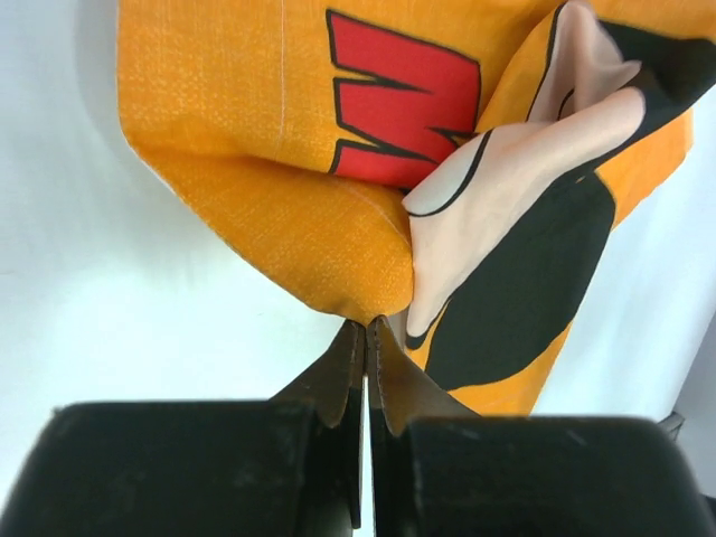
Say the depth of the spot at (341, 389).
3.3 in
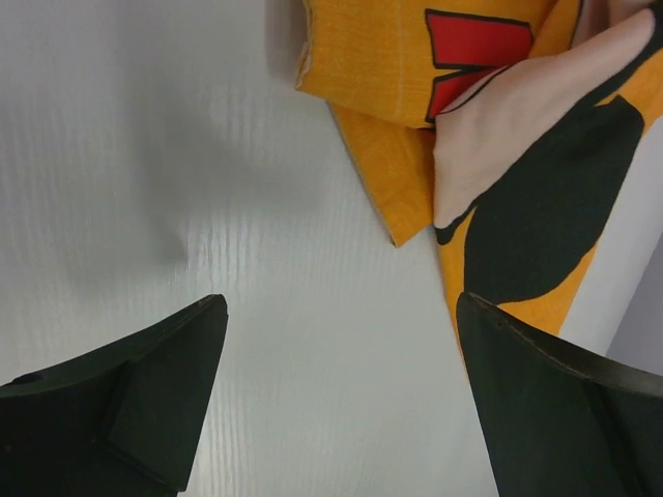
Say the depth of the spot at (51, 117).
4.6 in
